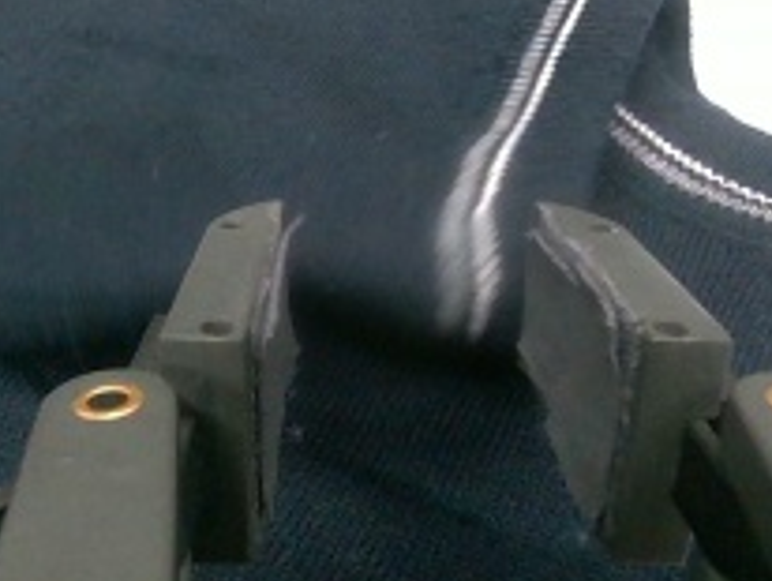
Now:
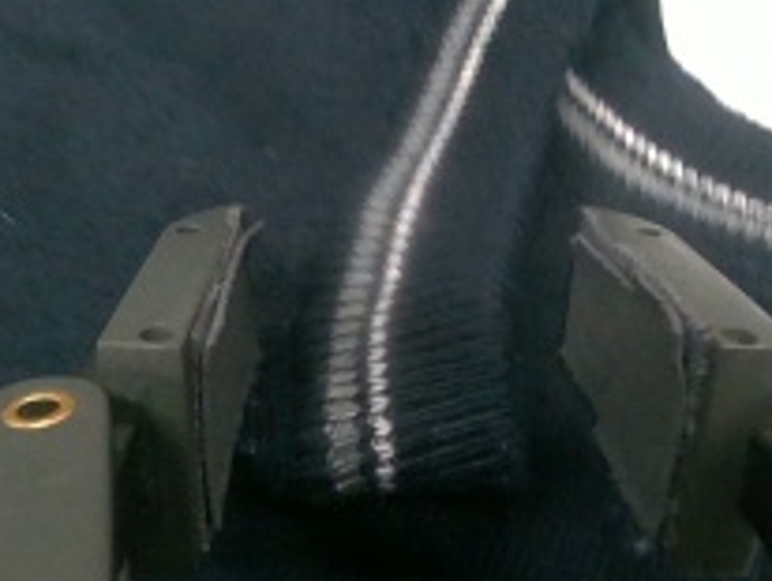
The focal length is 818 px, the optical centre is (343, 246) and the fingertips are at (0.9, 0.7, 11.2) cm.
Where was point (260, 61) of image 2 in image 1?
[368, 74]
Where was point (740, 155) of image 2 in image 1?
[759, 163]
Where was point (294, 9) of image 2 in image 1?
[393, 36]
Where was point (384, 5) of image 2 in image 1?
[471, 34]
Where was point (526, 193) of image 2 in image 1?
[582, 188]
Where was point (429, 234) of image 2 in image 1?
[498, 218]
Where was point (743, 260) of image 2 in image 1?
[762, 248]
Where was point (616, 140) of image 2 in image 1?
[656, 148]
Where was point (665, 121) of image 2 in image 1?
[697, 136]
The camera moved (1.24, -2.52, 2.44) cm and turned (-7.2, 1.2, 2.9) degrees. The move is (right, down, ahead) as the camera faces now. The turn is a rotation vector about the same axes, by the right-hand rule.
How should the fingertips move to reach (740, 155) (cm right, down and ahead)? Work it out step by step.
In image 1: (759, 163)
Lens distortion: small
Corrected for the turn = (759, 163) rotated by (7.2, -1.2, -2.9) degrees = (739, 38)
Disparity in y = 38 - 155 = -117 px
Pixels from centre = 38 - 246 = -208 px
Depth = (focal length · move down - pixels from centre · move ahead) / disparity = (818 · (-2.52) - (-208) · 2.44) / (-117) = (-2061.36 - (-507.52)) / (-117) = -1553.84 / (-117) = 13.3 cm
Right of the camera = (x - centre x) · depth / focal length = (740 - 343) · 13.3 / 818 = 6.5 cm
Down from the camera = (y - centre y) · depth / focal length = (155 - 246) · 13.3 / 818 = -1.5 cm
From the fingertips = (right, down, depth) - fingertips = (6.5, -1.5, 13.3) - (0.9, 0.7, 11.2) = (5.6, -2.2, 2.1) cm
Between the fingers? no
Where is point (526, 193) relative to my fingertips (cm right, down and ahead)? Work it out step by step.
In image 1: (582, 188)
Lens distortion: small
Corrected for the turn = (582, 188) rotated by (7.2, -1.2, -2.9) degrees = (562, 72)
Disparity in y = 72 - 193 = -121 px
Pixels from centre = 72 - 246 = -174 px
Depth = (focal length · move down - pixels from centre · move ahead) / disparity = (818 · (-2.52) - (-174) · 2.44) / (-121) = (-2061.36 - (-424.56)) / (-121) = -1636.8 / (-121) = 13.5 cm
Right of the camera = (x - centre x) · depth / focal length = (526 - 343) · 13.5 / 818 = 3.0 cm
Down from the camera = (y - centre y) · depth / focal length = (193 - 246) · 13.5 / 818 = -0.9 cm
From the fingertips = (right, down, depth) - fingertips = (3.0, -0.9, 13.5) - (0.9, 0.7, 11.2) = (2.1, -1.6, 2.3) cm
Between the fingers? no
